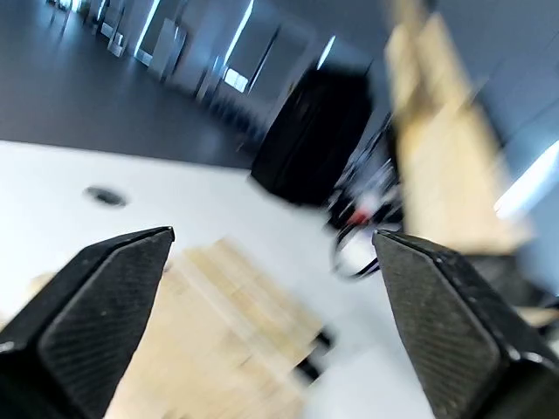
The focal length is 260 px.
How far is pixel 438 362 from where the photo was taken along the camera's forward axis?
6.2 centimetres

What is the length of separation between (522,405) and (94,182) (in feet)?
1.802

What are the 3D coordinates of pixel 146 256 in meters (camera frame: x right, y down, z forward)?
(-0.041, 0.010, 0.081)

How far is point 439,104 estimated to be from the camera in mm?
204

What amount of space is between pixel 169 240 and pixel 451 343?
89 mm

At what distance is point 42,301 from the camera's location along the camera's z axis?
0.051 metres

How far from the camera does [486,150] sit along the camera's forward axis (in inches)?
7.26

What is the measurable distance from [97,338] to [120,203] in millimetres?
446

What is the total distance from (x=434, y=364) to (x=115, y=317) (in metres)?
0.078

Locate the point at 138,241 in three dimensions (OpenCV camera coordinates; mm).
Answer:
(-42, 5, 78)

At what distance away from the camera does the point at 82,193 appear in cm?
40.7

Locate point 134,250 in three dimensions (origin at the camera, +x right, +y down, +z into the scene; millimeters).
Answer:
(-41, 8, 74)

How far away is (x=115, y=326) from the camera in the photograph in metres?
0.066

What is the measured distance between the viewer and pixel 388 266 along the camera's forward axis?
0.088m

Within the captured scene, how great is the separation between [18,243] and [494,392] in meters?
0.395

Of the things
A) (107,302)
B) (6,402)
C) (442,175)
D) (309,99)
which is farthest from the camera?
(309,99)

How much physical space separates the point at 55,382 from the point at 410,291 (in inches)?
3.24

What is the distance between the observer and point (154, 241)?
0.280ft

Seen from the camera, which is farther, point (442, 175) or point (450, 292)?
point (442, 175)

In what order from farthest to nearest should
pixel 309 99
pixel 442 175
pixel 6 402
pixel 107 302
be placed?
pixel 309 99 → pixel 442 175 → pixel 107 302 → pixel 6 402

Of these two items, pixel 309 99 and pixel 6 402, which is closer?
pixel 6 402

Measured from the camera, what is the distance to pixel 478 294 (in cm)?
5.6
